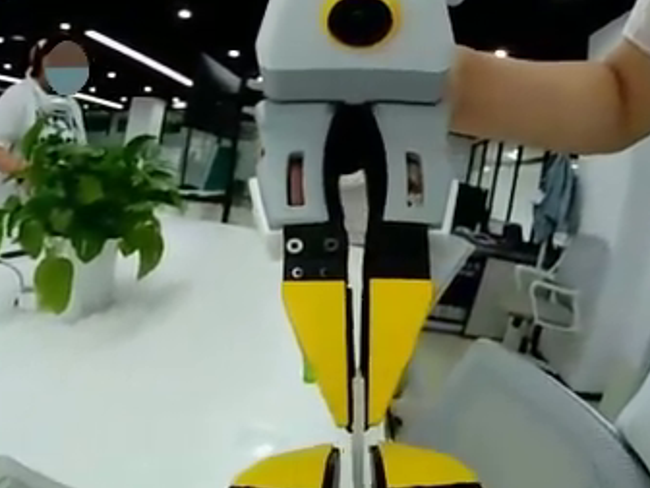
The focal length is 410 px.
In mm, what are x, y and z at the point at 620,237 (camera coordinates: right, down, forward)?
(1669, -61, 1880)

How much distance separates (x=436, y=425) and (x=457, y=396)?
34mm

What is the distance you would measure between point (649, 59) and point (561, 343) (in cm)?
247.8

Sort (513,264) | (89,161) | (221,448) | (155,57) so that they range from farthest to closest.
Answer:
(155,57), (513,264), (89,161), (221,448)

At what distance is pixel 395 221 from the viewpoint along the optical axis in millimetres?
138

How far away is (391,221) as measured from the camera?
0.452 feet

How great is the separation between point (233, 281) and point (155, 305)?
26.1cm

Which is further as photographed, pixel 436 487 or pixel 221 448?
pixel 221 448

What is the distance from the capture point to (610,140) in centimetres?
28.4

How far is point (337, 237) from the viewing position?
13.7cm

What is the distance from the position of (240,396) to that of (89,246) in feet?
1.106

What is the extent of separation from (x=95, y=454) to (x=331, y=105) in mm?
353

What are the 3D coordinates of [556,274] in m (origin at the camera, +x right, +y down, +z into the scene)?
(1.562, 0.189, 2.444)

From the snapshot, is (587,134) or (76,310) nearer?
(587,134)

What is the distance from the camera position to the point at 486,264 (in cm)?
284.1

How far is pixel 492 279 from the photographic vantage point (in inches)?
110.65

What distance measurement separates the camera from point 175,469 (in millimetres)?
307

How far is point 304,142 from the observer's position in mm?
158

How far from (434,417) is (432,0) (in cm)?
35.0

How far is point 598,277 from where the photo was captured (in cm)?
201.1

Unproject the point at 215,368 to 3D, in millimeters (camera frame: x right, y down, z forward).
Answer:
(-148, 165, 514)

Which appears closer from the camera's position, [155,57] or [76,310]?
[76,310]

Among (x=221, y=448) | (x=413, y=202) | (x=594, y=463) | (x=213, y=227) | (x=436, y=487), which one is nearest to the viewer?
(x=436, y=487)
